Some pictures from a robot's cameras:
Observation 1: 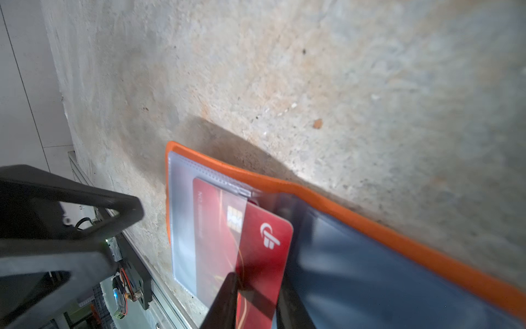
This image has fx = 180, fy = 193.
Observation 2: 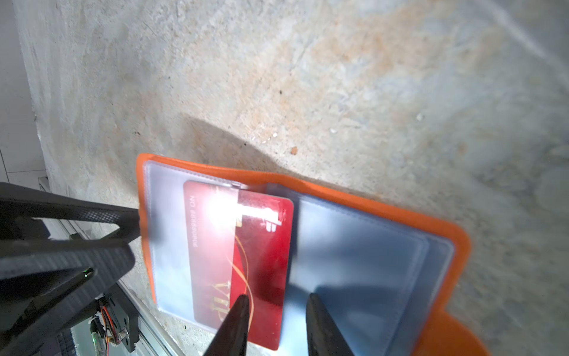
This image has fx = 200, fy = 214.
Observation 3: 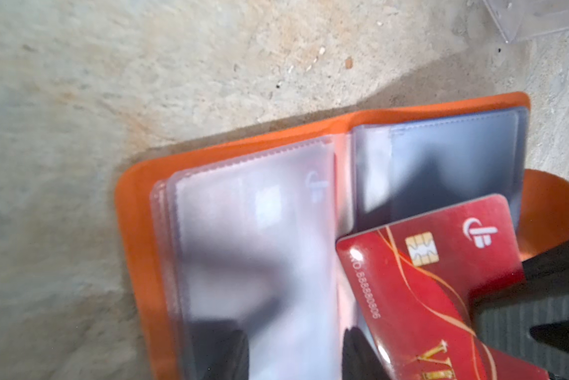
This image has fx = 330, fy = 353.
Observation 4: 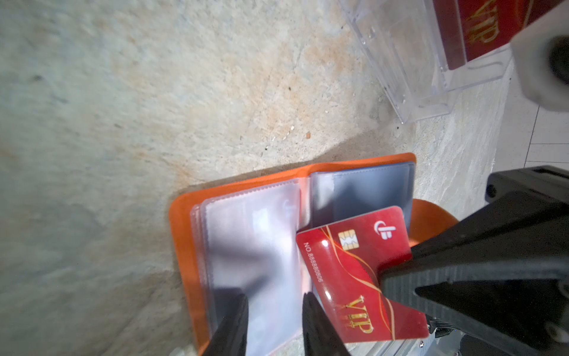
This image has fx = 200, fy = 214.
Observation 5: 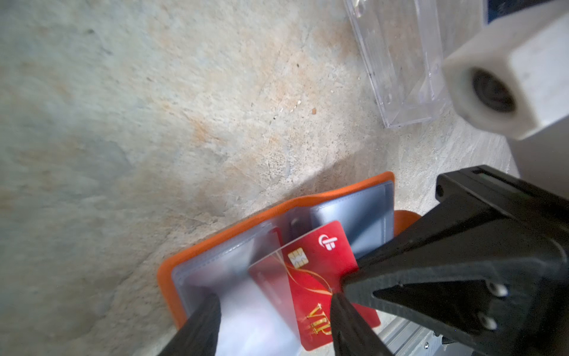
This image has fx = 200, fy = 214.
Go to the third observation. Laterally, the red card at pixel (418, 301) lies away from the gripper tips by 44 millimetres to the right.
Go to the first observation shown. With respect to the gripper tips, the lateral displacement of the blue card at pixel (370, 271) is 42 millimetres to the right.
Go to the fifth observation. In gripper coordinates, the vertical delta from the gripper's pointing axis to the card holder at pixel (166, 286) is 12 millimetres up.
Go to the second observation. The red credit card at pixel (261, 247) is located 27 millimetres from the end effector's fingertips.
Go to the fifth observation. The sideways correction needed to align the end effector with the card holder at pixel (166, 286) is 47 millimetres to the left.
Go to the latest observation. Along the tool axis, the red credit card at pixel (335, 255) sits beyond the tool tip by 21 millimetres.
